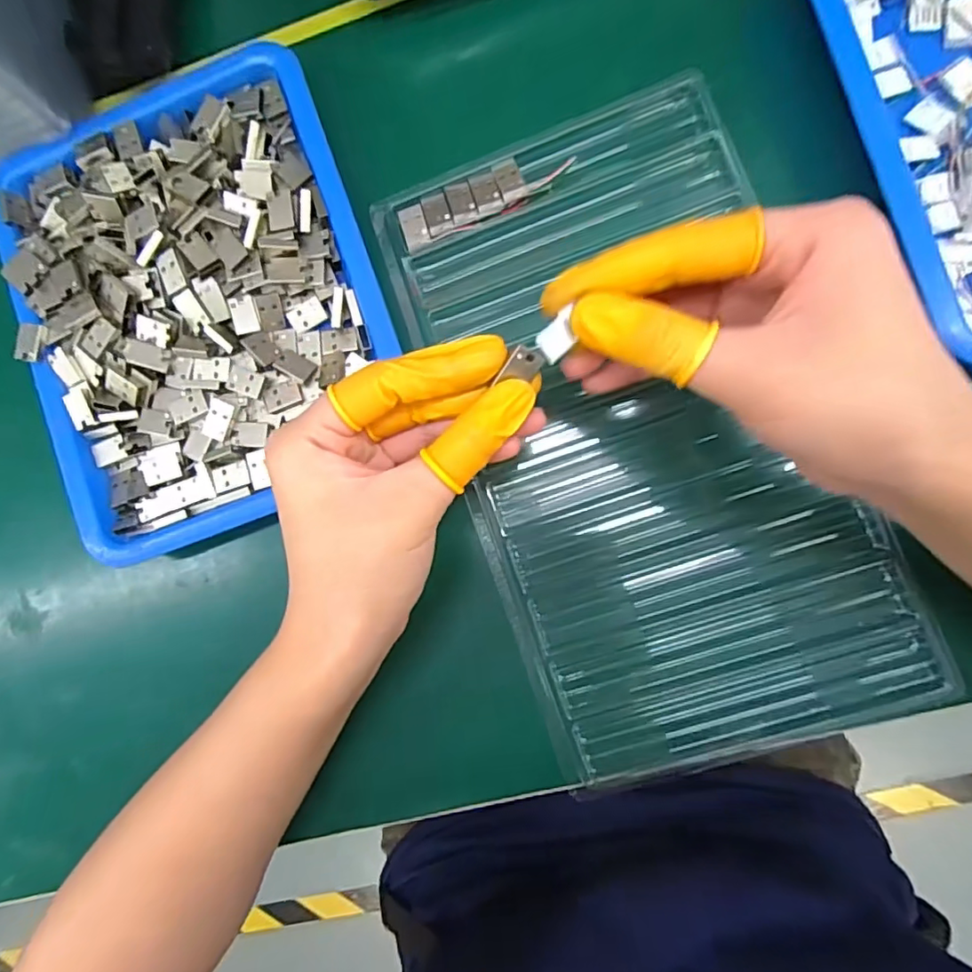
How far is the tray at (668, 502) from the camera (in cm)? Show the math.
Opposite edges: (512, 145), (769, 750)
True size ≈ 29.9 cm
Size in the image = √((769 - 512)² + (750 - 145)²) = 657 px
Focal length ≈ 560 px
Depth = focal length · true size / size in the image = 560 · 29.9 / 657 = 25.5 cm
